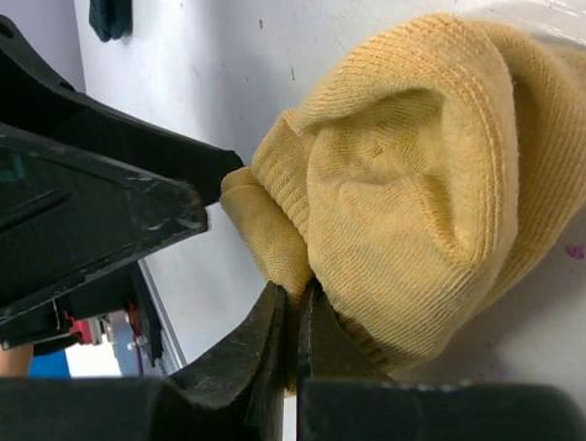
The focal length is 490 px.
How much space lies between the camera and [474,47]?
64mm

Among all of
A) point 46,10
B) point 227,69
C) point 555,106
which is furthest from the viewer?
point 46,10

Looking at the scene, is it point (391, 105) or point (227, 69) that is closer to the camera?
point (391, 105)

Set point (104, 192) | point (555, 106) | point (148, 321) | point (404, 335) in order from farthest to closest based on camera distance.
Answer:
1. point (148, 321)
2. point (104, 192)
3. point (404, 335)
4. point (555, 106)

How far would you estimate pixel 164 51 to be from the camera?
0.27 m

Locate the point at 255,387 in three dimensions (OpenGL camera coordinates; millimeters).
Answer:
(-6, -25, -73)

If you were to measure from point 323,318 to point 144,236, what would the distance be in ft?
0.18

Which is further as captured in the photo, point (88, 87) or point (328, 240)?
point (88, 87)

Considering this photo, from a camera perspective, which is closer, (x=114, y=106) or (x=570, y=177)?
(x=570, y=177)

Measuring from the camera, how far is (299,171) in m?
0.12

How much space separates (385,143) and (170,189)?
0.06 meters

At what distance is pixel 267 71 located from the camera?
160 millimetres

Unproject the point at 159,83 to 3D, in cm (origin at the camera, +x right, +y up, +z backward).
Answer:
(-7.8, 8.0, -28.9)

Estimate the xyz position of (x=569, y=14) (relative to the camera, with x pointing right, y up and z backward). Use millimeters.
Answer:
(40, 30, -69)

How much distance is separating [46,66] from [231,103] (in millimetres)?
72

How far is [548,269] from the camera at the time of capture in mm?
80

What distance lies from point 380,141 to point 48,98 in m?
0.14

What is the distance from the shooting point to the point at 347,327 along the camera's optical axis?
4.02 inches

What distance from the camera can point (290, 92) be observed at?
14.9 centimetres

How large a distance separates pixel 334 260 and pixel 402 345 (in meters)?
0.02

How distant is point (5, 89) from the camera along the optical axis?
0.590 feet

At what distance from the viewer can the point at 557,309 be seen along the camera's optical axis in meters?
0.08

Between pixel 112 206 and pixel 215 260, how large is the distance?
0.13 metres
